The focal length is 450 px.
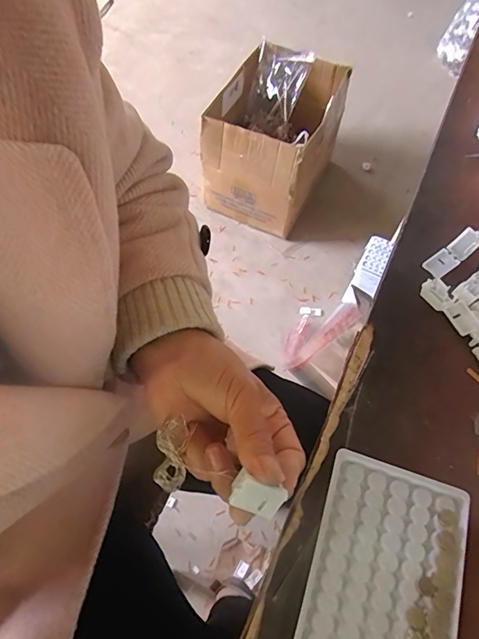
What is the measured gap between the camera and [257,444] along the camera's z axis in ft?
0.807

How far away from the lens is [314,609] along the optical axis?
27.8 cm

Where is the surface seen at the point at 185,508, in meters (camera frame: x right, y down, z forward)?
(-0.118, 0.410, 0.967)

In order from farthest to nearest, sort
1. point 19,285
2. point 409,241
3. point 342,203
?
point 342,203 → point 409,241 → point 19,285

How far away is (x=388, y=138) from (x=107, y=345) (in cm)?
152.9

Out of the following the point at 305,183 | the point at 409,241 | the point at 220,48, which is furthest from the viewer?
the point at 220,48

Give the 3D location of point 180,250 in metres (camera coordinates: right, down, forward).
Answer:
(-0.046, -0.054, 0.347)

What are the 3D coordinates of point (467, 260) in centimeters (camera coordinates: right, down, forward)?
(21.7, -5.6, 42.4)

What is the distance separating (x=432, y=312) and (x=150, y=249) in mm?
243

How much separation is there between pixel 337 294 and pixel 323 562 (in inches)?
37.80

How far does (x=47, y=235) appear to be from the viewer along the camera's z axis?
23.6 cm

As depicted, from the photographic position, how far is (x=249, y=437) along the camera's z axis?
0.249 meters

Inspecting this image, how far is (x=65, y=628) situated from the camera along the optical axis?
1.098 ft

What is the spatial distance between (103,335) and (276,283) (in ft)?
3.271

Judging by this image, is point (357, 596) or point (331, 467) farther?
point (331, 467)

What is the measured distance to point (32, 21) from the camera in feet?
0.691

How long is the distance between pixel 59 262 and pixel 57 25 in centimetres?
11.5

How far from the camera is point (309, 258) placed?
127.8 cm

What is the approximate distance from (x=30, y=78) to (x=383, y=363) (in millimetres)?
303

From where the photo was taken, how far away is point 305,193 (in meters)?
1.296

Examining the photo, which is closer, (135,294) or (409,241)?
(135,294)

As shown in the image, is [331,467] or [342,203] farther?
[342,203]

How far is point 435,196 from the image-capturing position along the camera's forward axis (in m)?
0.455
